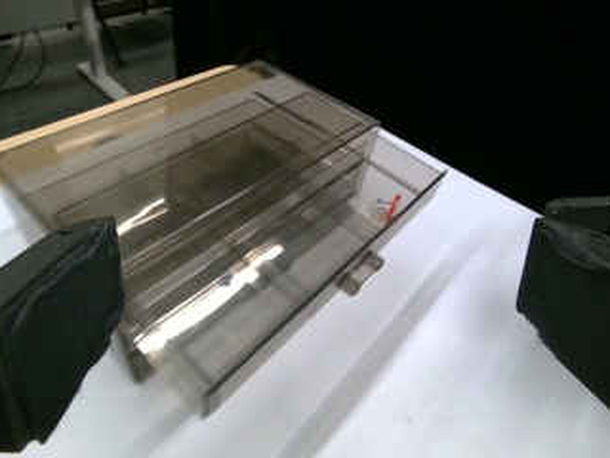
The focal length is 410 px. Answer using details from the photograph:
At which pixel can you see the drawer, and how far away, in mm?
(309,277), 330 mm

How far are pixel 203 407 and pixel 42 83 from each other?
1.840 meters

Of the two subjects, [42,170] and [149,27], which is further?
[149,27]

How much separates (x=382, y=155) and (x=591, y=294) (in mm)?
264

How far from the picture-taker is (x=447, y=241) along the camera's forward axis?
0.390m

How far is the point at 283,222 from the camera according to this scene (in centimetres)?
29.5

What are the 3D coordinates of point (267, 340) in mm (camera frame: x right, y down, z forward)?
(-17, 52, 190)

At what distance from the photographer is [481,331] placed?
0.325 metres

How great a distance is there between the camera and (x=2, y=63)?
1.634 meters

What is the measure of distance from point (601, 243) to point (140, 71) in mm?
1941

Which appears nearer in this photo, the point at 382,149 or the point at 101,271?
the point at 101,271

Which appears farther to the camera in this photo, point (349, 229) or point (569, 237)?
point (349, 229)

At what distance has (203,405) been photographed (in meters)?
0.178

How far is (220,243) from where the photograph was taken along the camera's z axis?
9.93 inches

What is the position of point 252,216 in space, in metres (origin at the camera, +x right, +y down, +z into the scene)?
(-0.034, -0.008, 0.267)

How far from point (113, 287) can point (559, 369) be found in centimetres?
33.4

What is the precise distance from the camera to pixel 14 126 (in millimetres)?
1375

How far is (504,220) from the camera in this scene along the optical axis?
426mm
